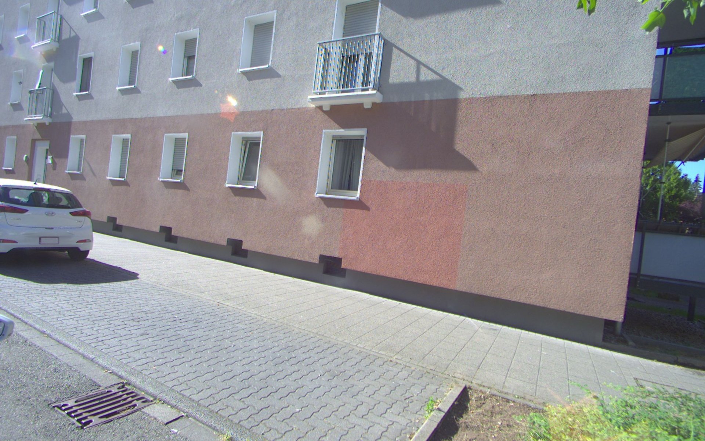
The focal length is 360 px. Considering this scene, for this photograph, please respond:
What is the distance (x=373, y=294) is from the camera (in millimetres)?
7328

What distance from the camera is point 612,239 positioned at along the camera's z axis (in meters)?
5.32

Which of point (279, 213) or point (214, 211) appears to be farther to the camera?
point (214, 211)

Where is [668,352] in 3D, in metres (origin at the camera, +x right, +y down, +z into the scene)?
(4.61, 1.73, 5.31)

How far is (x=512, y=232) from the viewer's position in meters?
5.97

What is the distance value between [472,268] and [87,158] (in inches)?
530

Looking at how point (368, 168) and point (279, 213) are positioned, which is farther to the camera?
point (279, 213)

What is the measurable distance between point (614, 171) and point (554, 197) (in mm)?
853

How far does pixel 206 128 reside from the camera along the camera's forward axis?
9.76 metres

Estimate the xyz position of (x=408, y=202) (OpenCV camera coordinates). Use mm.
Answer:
(1041, -510, 6874)

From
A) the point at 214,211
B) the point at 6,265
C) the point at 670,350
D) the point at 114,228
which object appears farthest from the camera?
the point at 114,228

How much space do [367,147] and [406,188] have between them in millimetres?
1214

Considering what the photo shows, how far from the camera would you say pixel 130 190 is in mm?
11340

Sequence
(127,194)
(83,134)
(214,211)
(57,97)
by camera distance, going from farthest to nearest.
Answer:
(57,97)
(83,134)
(127,194)
(214,211)

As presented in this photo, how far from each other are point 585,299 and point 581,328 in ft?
1.57

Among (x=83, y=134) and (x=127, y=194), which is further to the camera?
(x=83, y=134)

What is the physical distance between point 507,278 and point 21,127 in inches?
782

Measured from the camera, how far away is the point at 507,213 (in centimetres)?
601

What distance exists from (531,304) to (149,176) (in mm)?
10674

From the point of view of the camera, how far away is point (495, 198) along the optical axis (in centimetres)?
610

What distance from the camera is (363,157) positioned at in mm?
7373

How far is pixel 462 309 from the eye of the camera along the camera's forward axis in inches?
255

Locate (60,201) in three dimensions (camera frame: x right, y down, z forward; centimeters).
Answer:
(-571, -53, 705)
